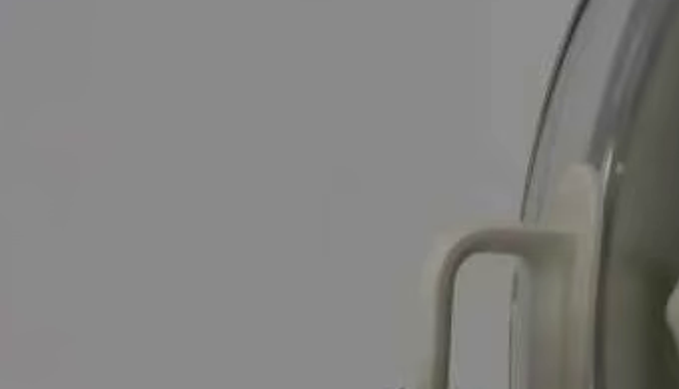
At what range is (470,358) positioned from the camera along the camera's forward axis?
19.64 inches

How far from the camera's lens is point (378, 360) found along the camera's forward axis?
493 millimetres

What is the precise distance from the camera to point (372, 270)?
0.50m

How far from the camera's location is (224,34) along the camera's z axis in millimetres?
515

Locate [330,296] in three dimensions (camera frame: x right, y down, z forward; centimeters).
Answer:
(-0.6, 7.8, 49.8)

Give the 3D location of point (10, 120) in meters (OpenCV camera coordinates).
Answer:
(-0.243, -0.054, 0.515)

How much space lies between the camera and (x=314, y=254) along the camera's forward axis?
19.73 inches

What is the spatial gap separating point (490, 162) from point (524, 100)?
2.15 inches

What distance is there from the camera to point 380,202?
1.651ft

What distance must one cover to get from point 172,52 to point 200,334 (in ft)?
0.70

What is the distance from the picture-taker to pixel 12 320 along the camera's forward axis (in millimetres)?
503

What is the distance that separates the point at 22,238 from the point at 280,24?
0.819 feet

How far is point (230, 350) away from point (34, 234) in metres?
0.17

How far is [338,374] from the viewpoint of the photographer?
493mm

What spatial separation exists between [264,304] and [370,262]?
0.09 metres

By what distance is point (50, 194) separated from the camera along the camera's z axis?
20.07 inches

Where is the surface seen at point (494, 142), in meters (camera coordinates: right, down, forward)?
(0.120, -0.040, 0.504)

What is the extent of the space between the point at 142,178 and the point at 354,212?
0.16 meters
